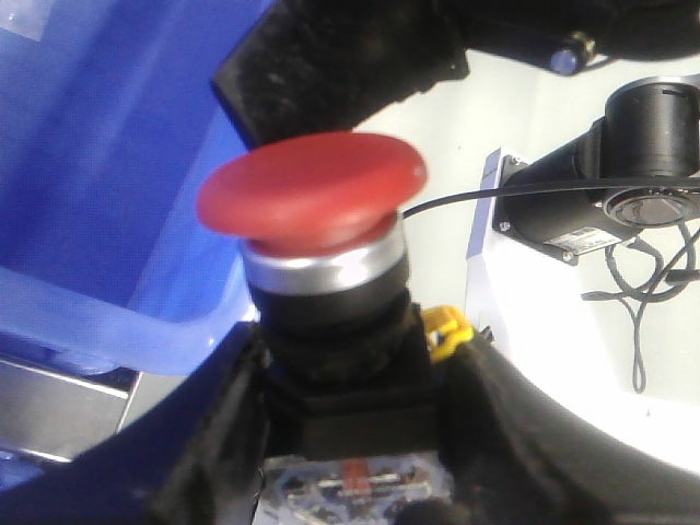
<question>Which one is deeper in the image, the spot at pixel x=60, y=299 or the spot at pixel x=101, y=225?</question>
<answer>the spot at pixel x=101, y=225</answer>
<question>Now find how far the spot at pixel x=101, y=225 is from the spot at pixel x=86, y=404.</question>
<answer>3.9 in</answer>
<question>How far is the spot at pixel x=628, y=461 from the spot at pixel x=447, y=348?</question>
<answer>1.6 in</answer>
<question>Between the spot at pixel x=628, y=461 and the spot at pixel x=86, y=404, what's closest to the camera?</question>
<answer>the spot at pixel x=628, y=461</answer>
